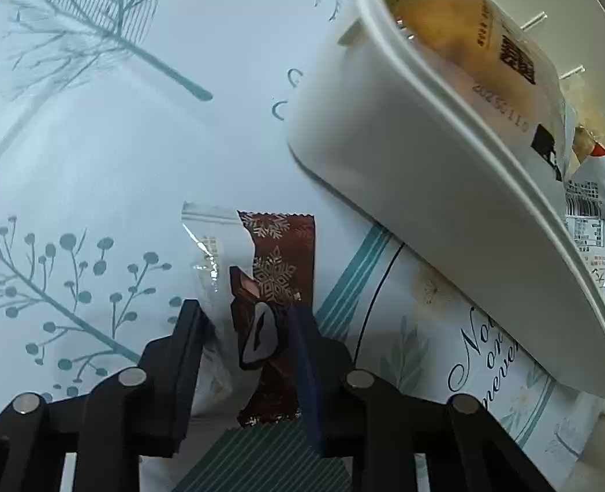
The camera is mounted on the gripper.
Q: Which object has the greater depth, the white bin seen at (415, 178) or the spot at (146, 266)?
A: the spot at (146, 266)
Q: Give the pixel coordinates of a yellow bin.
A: I can't see the yellow bin here.
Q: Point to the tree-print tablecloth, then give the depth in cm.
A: (57, 154), 11.4 cm
